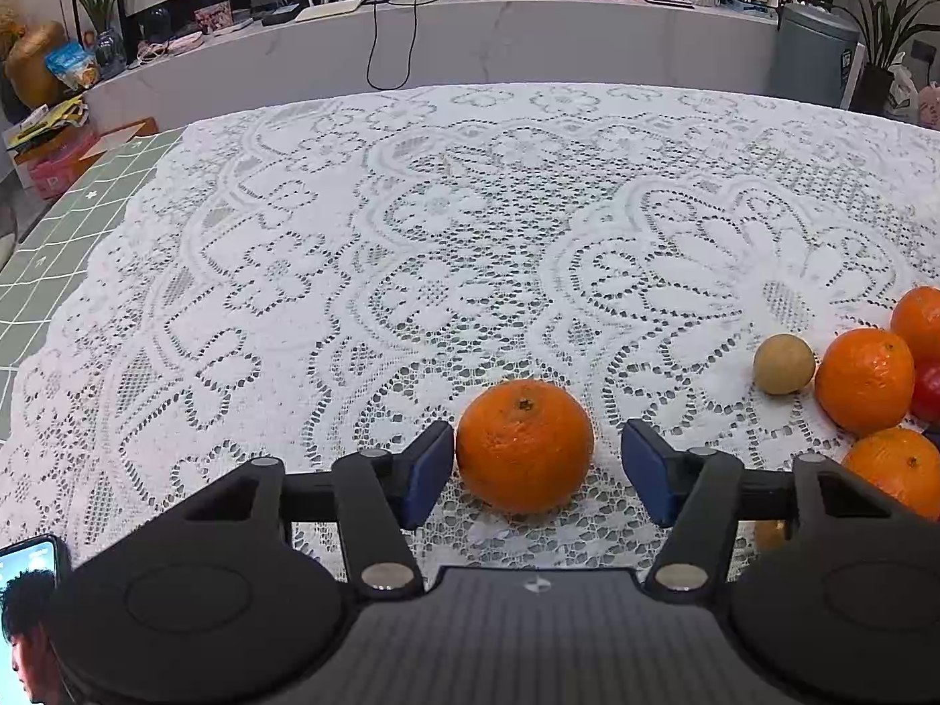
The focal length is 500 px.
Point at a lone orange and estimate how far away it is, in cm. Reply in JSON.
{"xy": [525, 445], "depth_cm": 14.1}
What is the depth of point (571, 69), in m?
1.381
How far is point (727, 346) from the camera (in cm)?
21.4
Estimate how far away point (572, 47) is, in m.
1.333
